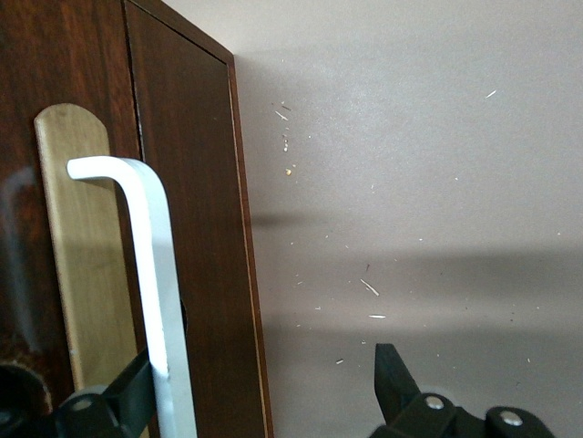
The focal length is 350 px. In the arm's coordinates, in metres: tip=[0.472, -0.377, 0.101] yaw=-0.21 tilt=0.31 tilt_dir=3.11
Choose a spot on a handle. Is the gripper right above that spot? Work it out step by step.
Handle: pixel (154, 274)
Where the gripper would land: (324, 284)
Gap right in the picture ≈ -0.025 m
Gap up in the picture ≈ 0.050 m
Picture right, in the arm's axes = (cos(yaw), sin(yaw)) = (cos(-0.21), sin(-0.21)) = (0.978, -0.208)
Picture up, in the arm's axes = (-sin(yaw), cos(yaw)) = (0.208, 0.978)
Move = gap right × picture right + gap up × picture up = -0.025 × (0.978, -0.208) + 0.050 × (0.208, 0.978) = (-0.014, 0.054) m
Target = tip + move = (0.472, -0.377) + (-0.014, 0.054) = (0.458, -0.323) m
Length of the move = √((-0.014)² + 0.054²) = 0.056 m
Lined up (within 0.02 m)? 0.056 ≥ 0.02, so no
